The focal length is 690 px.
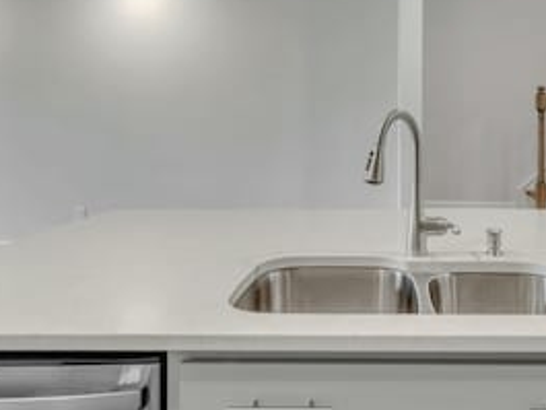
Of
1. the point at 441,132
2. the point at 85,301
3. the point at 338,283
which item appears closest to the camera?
the point at 85,301

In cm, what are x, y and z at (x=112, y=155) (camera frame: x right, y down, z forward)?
(-148, -49, 679)

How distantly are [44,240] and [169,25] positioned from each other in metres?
4.83

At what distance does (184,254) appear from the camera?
1781 mm

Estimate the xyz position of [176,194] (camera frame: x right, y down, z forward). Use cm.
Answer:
(-88, -12, 676)

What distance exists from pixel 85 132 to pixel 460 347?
20.2ft

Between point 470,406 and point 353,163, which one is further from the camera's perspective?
point 353,163

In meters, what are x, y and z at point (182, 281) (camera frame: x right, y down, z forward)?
(-0.18, 0.15, 1.50)

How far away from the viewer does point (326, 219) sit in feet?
7.40

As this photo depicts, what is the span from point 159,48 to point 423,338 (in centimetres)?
589

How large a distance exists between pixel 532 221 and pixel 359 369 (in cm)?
124

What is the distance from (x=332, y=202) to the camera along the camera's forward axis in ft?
21.2

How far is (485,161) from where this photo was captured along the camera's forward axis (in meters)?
6.06

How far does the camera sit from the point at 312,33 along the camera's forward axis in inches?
248

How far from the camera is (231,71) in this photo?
21.2ft

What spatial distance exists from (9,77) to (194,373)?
20.7 ft

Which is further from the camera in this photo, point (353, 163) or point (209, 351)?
point (353, 163)

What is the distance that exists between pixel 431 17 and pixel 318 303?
4.79m

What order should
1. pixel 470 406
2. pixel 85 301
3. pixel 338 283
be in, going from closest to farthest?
pixel 470 406 < pixel 85 301 < pixel 338 283

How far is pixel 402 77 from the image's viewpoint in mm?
5044

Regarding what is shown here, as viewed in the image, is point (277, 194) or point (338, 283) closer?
point (338, 283)

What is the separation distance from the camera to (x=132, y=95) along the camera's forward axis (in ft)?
21.9

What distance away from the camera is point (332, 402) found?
1.15 m
